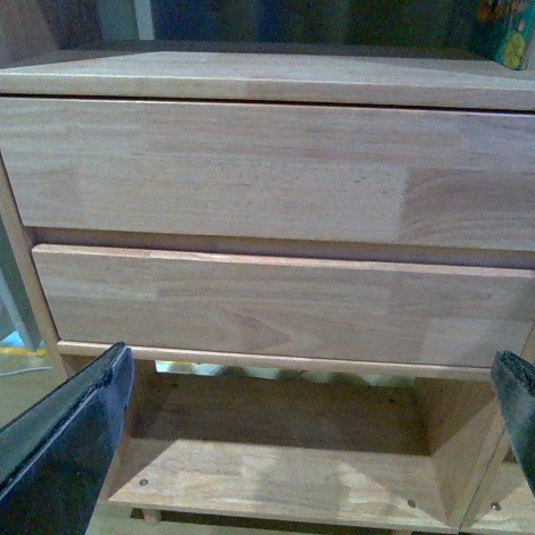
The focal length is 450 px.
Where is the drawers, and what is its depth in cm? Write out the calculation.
Position in the image: (294, 173)
Opposite edges: (296, 238), (301, 107)
Size in pixels = √((301 − 296)² + (238 − 107)²) = 131 px
Physical size ≈ 12.6 cm
Distance from the camera = focal length × physical size / size in pixels = 450 × 12.6 / 131 = 43.3 cm
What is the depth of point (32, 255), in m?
0.491
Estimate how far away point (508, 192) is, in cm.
41.0
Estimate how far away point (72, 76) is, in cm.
39.0
